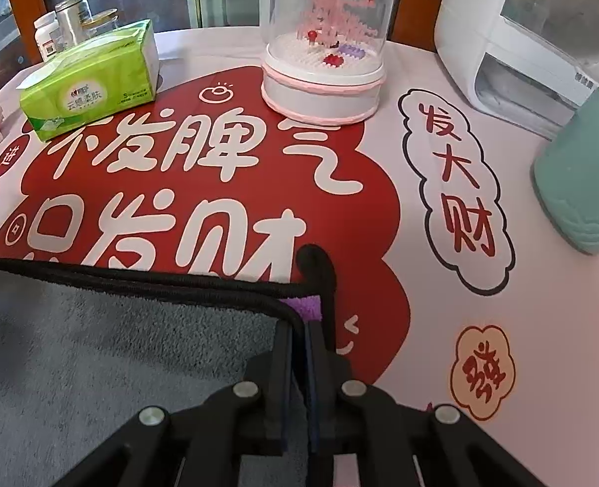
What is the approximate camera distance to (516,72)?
0.218 metres

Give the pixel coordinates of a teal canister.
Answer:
(598, 186)

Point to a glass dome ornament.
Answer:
[326, 42]

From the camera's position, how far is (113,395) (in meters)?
0.114

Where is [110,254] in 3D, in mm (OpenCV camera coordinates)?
(-117, 6, 163)

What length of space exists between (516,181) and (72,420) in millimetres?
365

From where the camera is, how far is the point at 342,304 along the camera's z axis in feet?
0.518

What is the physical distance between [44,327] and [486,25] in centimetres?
40.9

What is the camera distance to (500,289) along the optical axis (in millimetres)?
167

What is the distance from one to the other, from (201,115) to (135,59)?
0.271ft

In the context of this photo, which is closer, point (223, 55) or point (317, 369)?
point (317, 369)

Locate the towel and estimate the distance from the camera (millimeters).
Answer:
[97,355], 122 millimeters

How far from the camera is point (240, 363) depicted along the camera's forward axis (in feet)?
0.402

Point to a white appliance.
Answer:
(538, 18)

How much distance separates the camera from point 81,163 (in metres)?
0.201

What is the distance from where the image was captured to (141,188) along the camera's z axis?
0.190 m

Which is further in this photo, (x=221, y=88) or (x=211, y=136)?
(x=221, y=88)

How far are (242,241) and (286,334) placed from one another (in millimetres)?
77

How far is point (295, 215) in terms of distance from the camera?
18.4cm

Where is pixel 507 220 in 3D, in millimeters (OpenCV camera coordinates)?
(162, -19, 196)

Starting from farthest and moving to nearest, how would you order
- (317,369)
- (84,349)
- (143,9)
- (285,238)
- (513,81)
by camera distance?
(143,9)
(513,81)
(285,238)
(84,349)
(317,369)
